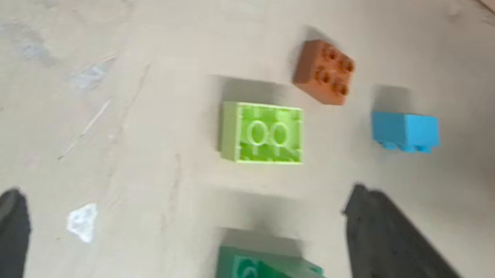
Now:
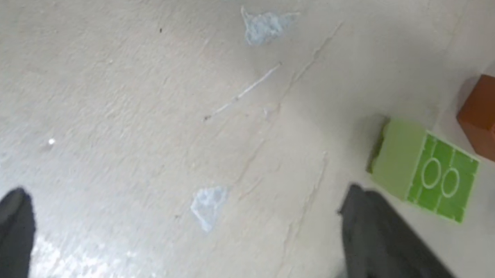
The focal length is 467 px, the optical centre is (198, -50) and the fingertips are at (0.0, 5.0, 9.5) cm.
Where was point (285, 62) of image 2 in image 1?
[116, 95]
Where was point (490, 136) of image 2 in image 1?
[315, 86]
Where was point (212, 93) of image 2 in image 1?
[59, 139]
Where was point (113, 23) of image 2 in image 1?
out of view
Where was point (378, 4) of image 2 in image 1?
[185, 24]
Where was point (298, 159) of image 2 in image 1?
[152, 162]
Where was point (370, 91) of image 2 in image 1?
[200, 89]
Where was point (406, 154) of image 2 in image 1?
[232, 126]
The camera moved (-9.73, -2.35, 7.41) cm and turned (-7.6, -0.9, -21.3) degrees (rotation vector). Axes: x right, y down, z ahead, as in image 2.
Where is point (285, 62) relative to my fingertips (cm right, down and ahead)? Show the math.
Same point in image 1: (116, 95)
Lens distortion: small
Without the rotation = (116, 95) rotated by (7.6, 0.9, 21.3) degrees = (91, -6)
Disparity in x = 91 - 285 = -194 px
Pixels from centre = 91 - 198 = -107 px
Depth = (focal length * move right - pixels from centre * move ahead) / disparity = (467 * (-9.73) - (-107) * 7.41) / (-194) = (-4543.91 - (-792.87)) / (-194) = -3751.04 / (-194) = 19.3 cm
Right of the camera ~ 3.6 cm
Down from the camera ~ 4.4 cm
Offset = (right, down, depth) - fingertips = (3.6, 4.4, 19.3) - (0.0, 5.0, 9.5) = (3.6, -0.6, 9.8) cm
Between the fingers? no
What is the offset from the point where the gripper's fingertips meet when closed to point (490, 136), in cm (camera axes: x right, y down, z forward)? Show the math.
Same point in image 1: (315, 86)
Lens distortion: small
Without the rotation = (315, 86) rotated by (7.6, 0.9, 21.3) degrees = (274, 56)
Disparity in x = 274 - 490 = -216 px
Pixels from centre = 274 - 198 = 76 px
Depth = (focal length * move right - pixels from centre * move ahead) / disparity = (467 * (-9.73) - 76 * 7.41) / (-216) = (-4543.91 - 563.16) / (-216) = -5107.07 / (-216) = 23.6 cm
Right of the camera ~ 14.8 cm
Down from the camera ~ 8.9 cm
Offset = (right, down, depth) - fingertips = (14.8, 8.9, 23.6) - (0.0, 5.0, 9.5) = (14.8, 3.9, 14.1) cm
Between the fingers? no
